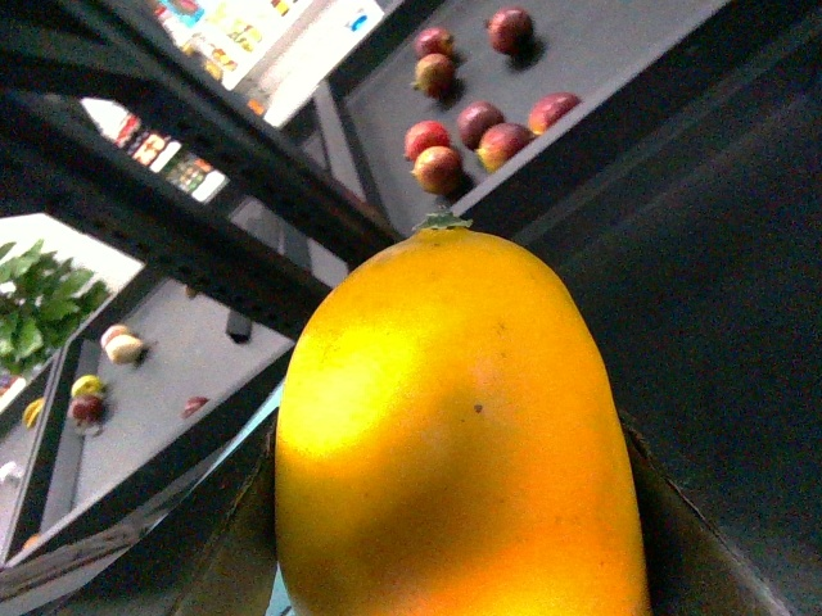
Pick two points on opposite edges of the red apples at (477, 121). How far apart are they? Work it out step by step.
Real size ≈ 6.9 cm
Edge pixels: (460, 138), (494, 106)
Size in the image = √((494 - 460)² + (138 - 106)²) = 47 px
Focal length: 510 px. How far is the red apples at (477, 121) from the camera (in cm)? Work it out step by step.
Distance from the camera = focal length · real size / size in the image = 510 · 6.9 / 47 = 74.9 cm
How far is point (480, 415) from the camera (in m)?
0.070
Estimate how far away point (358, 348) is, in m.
0.078
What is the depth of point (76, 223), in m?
0.503
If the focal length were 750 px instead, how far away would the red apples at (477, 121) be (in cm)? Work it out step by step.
Distance from the camera = focal length · real size / size in the image = 750 · 6.9 / 47 = 110.1 cm
